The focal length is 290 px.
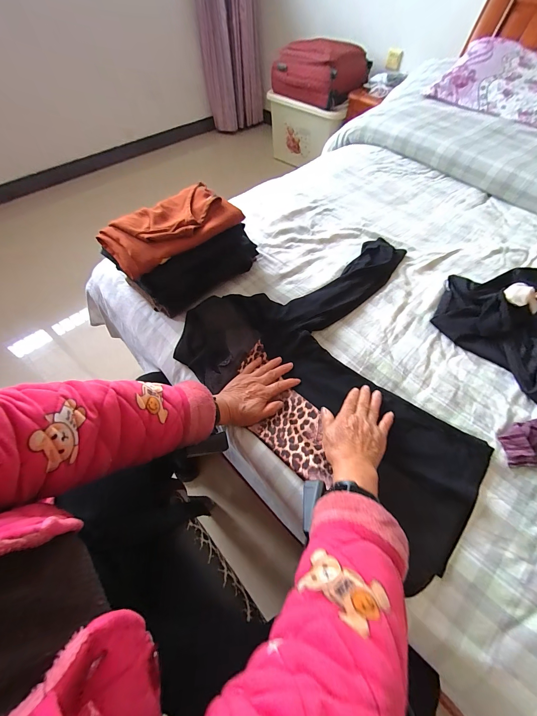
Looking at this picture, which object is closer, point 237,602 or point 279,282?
point 237,602

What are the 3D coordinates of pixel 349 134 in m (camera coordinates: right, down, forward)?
(0.335, -0.923, 1.182)

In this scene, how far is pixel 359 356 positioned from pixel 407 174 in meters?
0.873

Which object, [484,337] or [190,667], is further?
[484,337]

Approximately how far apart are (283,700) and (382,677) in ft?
0.226

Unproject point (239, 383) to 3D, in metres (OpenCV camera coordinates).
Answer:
(-0.054, 0.047, 0.534)

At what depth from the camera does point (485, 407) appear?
0.512m

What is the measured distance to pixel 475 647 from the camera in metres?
0.348

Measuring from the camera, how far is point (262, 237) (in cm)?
77.5

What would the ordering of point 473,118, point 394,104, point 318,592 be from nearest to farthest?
point 318,592, point 473,118, point 394,104

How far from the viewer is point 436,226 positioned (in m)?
0.845

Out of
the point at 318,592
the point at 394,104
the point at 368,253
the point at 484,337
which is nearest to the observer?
the point at 318,592

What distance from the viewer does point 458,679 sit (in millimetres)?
354

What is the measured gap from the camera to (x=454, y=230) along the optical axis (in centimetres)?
84.1

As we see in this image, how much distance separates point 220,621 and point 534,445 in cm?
55.3

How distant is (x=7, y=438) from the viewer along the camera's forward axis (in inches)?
9.24

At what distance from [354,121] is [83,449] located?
1.535 metres

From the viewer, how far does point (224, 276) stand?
2.103 ft

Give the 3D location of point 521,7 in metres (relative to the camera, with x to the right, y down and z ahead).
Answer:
(1.219, -1.691, 1.379)

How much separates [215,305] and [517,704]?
27.29 inches

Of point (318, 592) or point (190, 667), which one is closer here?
point (318, 592)

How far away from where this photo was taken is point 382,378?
0.540 meters

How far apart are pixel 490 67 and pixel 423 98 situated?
26.8 centimetres
